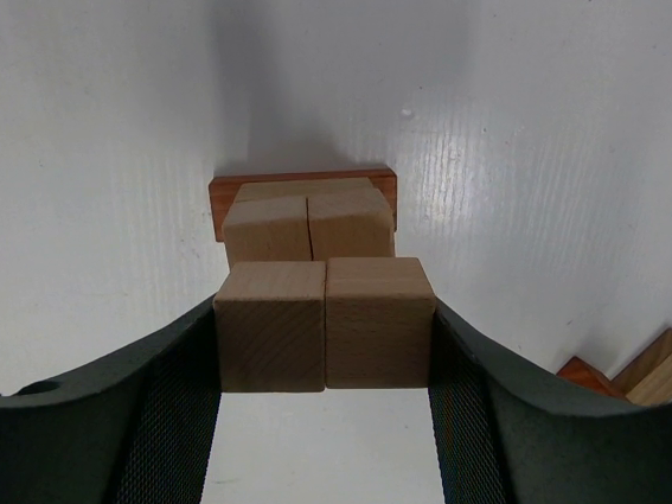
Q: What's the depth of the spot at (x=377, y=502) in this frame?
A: approximately 33 cm
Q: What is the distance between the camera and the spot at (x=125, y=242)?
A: approximately 24 cm
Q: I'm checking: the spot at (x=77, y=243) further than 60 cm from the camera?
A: no
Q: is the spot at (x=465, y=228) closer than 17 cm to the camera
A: no
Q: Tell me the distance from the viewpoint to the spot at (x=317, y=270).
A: approximately 14 cm
